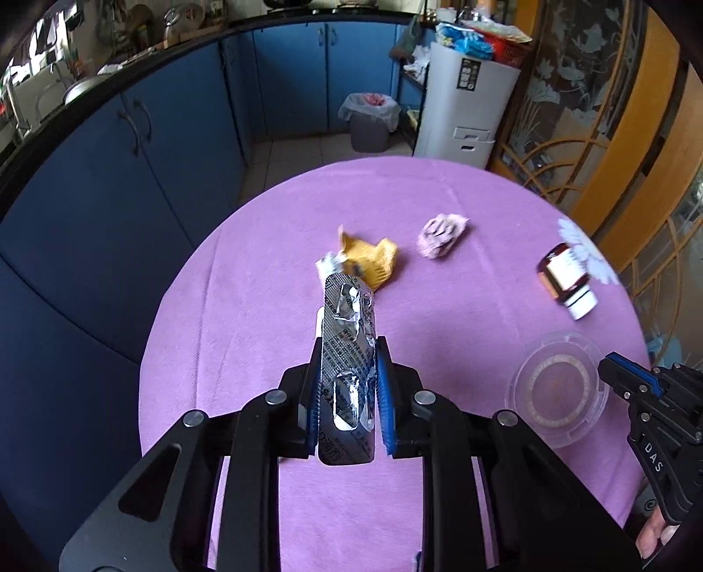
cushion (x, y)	Not in frame
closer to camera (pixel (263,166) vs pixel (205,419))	Pixel (205,419)
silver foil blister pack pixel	(347,343)
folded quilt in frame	No
